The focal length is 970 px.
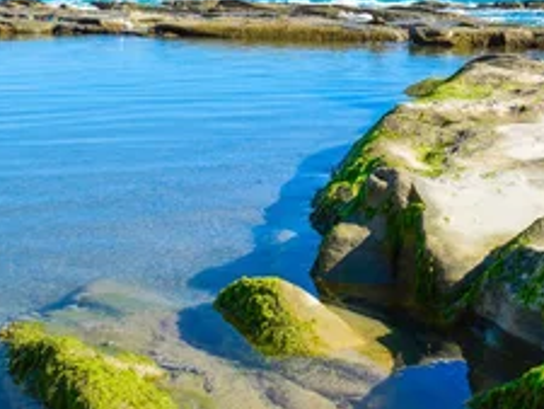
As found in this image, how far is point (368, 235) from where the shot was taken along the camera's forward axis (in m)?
9.43

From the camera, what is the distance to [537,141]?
11.5m

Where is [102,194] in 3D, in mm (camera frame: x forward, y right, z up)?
(12315, -2150, 126)

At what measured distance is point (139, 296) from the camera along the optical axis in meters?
8.58

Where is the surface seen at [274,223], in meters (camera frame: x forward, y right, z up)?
(11.40, 0.02, -0.22)

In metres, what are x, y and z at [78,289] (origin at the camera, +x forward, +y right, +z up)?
(8.72, -1.73, -0.75)

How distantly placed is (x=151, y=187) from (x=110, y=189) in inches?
22.2

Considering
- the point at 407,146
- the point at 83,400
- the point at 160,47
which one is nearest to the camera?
the point at 83,400

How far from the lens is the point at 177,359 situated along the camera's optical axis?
710cm

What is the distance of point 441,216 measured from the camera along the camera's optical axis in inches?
352

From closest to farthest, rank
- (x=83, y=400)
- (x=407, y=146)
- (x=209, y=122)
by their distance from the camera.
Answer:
(x=83, y=400) < (x=407, y=146) < (x=209, y=122)

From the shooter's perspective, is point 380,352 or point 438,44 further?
point 438,44

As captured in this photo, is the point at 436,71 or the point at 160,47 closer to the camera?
the point at 436,71

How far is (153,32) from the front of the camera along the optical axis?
161 ft

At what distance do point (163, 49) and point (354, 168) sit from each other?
29.1m

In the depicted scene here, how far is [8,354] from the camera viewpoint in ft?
23.0

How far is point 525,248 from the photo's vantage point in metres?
7.60

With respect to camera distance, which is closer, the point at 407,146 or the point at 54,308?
the point at 54,308

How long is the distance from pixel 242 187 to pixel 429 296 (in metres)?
5.15

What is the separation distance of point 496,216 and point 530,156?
80.7 inches

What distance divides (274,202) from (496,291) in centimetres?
515

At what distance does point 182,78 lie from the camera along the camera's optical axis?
2715cm

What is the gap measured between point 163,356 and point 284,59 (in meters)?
29.7
